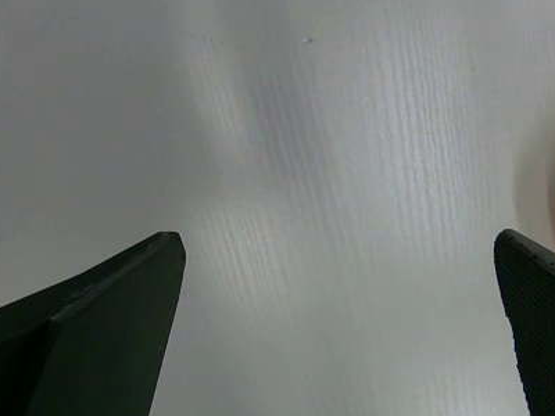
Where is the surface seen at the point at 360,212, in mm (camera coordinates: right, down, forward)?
(41, 2, 265)

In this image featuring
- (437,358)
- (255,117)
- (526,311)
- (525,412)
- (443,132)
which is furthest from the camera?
(525,412)

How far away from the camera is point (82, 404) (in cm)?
10.0

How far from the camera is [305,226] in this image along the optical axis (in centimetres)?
26.0

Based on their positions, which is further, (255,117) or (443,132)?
(443,132)

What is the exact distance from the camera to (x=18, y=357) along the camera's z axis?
3.19 inches

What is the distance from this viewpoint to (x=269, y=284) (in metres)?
0.263

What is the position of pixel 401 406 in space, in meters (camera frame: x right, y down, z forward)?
(0.068, 0.109, 0.297)

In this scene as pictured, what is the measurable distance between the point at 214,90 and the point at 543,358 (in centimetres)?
17.1

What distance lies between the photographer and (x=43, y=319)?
0.092 metres

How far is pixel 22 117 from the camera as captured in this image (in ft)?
0.732

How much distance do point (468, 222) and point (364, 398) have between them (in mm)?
109

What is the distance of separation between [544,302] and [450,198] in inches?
6.68

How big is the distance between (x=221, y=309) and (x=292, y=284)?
35mm

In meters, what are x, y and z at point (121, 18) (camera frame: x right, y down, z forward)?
(-0.063, -0.077, 0.222)

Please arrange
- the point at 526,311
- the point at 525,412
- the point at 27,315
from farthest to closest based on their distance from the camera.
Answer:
the point at 525,412 > the point at 526,311 > the point at 27,315

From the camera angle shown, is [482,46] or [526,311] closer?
[526,311]

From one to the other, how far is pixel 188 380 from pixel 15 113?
14.1 centimetres

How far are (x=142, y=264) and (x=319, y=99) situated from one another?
145 mm

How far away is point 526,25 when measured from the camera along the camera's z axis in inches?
10.27

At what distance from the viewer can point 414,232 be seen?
0.898 ft

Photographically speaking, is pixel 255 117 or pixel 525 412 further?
pixel 525 412

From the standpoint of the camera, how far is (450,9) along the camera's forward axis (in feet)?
0.820
